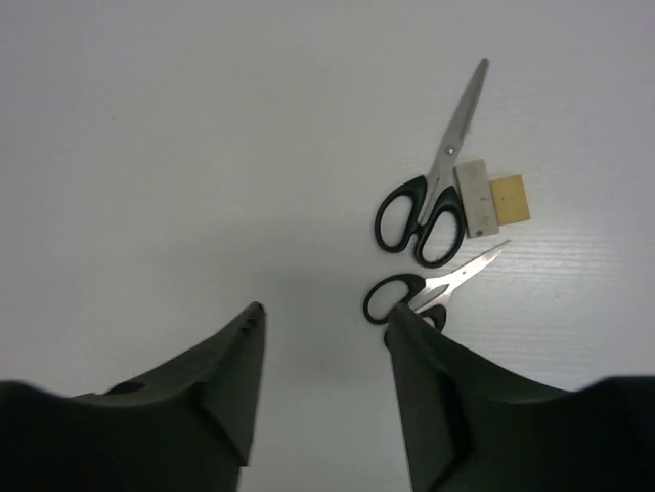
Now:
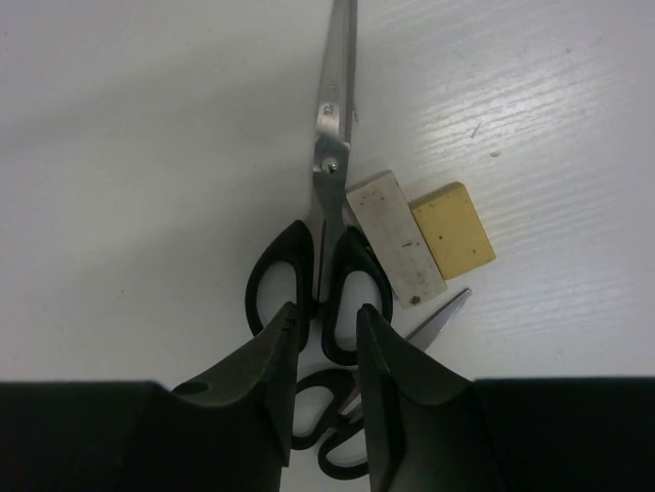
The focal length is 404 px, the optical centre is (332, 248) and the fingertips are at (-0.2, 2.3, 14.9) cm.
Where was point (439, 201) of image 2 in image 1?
[507, 179]
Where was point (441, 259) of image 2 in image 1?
[499, 212]
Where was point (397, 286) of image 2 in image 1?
[471, 222]
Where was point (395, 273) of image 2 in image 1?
[471, 213]
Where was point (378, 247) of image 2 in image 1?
[465, 197]
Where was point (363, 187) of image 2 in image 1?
[466, 163]
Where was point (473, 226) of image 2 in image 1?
[522, 196]
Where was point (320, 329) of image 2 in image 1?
[416, 241]
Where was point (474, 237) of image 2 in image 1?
[521, 204]
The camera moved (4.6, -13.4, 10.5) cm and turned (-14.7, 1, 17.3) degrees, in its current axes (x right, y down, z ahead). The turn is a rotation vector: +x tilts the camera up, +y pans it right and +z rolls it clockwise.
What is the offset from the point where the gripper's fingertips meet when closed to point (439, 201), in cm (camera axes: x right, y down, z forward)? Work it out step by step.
In image 1: (507, 179)
Lens distortion: small
Corrected for the turn = (507, 179) rotated by (14.7, -1, -17.3) degrees = (468, 13)
Shift in y = 13 - 201 = -188 px
Pixels from centre = 13 - 248 = -235 px
Depth = (focal length * move down - pixels from centre * move ahead) / shift = (404 * (-13.4) - (-235) * 10.5) / (-188) = (-5413.6 - (-2467.5)) / (-188) = -2946.1 / (-188) = 15.7 cm
Right of the camera = (x - centre x) * depth / focal length = (439 - 332) * 15.7 / 404 = 4.2 cm
Down from the camera = (y - centre y) * depth / focal length = (201 - 248) * 15.7 / 404 = -1.8 cm
From the fingertips = (right, down, depth) - fingertips = (4.2, -1.8, 15.7) - (-0.2, 2.3, 14.9) = (4.4, -4.1, 0.8) cm
Between the fingers? no
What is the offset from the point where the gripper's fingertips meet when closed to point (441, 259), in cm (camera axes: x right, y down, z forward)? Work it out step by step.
In image 1: (499, 212)
Lens distortion: small
Corrected for the turn = (499, 212) rotated by (14.7, -1, -17.3) degrees = (467, 53)
Shift in y = 53 - 259 = -206 px
Pixels from centre = 53 - 248 = -195 px
Depth = (focal length * move down - pixels from centre * move ahead) / shift = (404 * (-13.4) - (-195) * 10.5) / (-206) = (-5413.6 - (-2047.5)) / (-206) = -3366.1 / (-206) = 16.3 cm
Right of the camera = (x - centre x) * depth / focal length = (441 - 332) * 16.3 / 404 = 4.4 cm
Down from the camera = (y - centre y) * depth / focal length = (259 - 248) * 16.3 / 404 = 0.4 cm
From the fingertips = (right, down, depth) - fingertips = (4.4, 0.4, 16.3) - (-0.2, 2.3, 14.9) = (4.6, -1.9, 1.4) cm
Between the fingers? no
